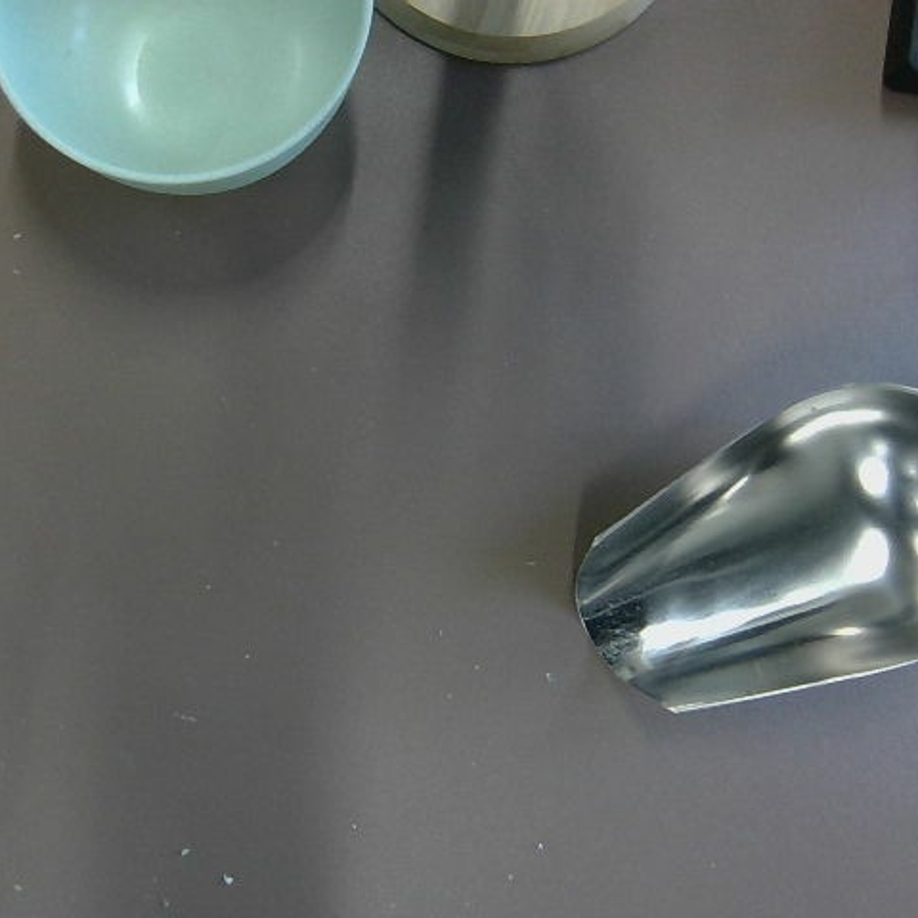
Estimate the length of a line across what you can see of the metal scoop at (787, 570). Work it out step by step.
Real span ≈ 9.5 cm
Edges: (758, 425), (811, 685)
Span in pixels = √((811 - 758)² + (685 - 425)²) = 265 px
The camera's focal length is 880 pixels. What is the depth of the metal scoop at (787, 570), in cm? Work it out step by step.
Depth = focal length · real span / span in pixels = 880 · 9.5 / 265 = 31.5 cm
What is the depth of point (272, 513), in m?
0.34
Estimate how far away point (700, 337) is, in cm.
34.8
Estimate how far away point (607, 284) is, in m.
0.35
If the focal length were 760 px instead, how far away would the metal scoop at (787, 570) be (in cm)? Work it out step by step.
Depth = focal length · real span / span in pixels = 760 · 9.5 / 265 = 27.2 cm
